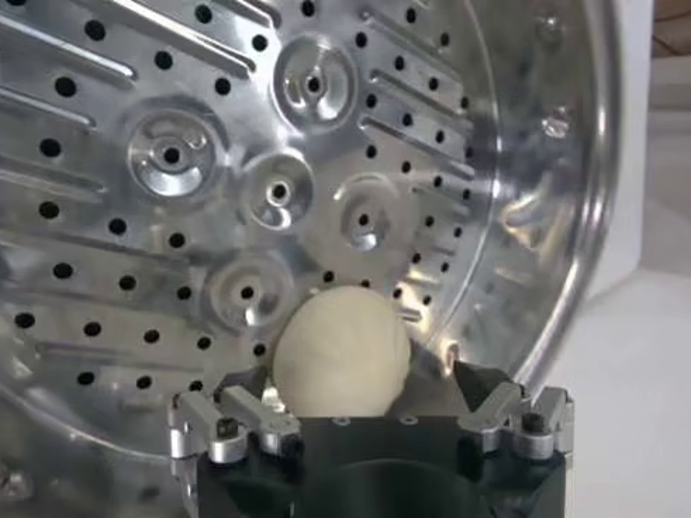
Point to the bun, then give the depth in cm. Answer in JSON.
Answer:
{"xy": [342, 352], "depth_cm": 23.4}

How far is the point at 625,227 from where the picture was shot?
0.643 meters

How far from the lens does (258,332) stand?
9.28 inches

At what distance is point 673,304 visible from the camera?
617 mm

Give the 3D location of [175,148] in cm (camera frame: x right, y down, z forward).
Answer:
(-7.1, -4.6, 19.3)

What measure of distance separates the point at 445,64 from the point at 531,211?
0.315ft

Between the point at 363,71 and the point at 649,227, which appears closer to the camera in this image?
the point at 363,71

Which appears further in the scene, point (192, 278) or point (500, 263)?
point (500, 263)

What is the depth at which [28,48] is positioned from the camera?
15.9 centimetres

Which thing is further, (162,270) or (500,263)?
(500,263)

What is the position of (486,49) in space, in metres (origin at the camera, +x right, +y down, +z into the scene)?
(0.078, -0.115, 0.257)

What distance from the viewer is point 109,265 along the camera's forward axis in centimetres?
19.2

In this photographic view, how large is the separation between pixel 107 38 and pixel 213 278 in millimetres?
104

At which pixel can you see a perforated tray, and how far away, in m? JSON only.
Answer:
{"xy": [170, 155], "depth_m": 0.195}

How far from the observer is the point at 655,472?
0.422 metres

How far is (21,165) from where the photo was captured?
167 mm

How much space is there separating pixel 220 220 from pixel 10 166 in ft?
0.262

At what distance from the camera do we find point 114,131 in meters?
0.180

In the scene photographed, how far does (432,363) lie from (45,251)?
217 millimetres
